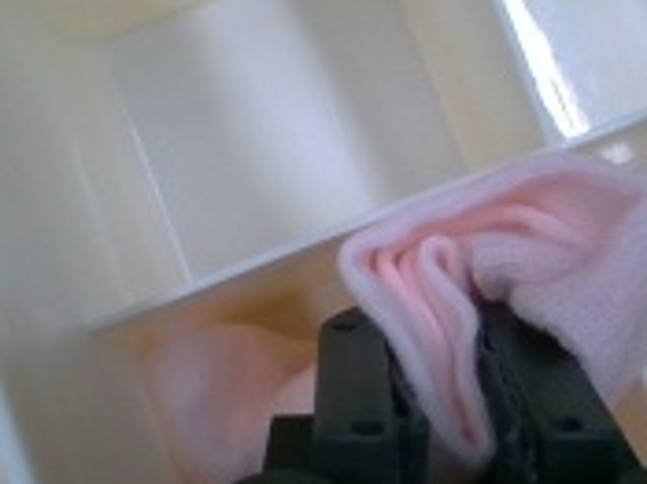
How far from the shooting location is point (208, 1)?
158 millimetres

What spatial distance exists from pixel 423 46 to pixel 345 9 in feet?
0.055

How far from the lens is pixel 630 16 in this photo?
157 mm

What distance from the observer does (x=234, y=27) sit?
0.158 m

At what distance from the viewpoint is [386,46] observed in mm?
156

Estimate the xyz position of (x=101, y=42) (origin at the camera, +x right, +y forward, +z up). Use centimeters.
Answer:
(-4.2, 15.8, 3.7)

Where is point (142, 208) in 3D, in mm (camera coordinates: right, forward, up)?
(-34, 154, 6)

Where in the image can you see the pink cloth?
[526,264]

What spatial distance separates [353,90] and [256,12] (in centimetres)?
2.4

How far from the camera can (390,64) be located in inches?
6.14

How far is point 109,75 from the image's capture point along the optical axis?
0.517 feet

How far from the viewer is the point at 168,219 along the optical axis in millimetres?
153

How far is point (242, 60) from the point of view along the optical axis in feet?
0.515

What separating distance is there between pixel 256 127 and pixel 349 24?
0.027 metres
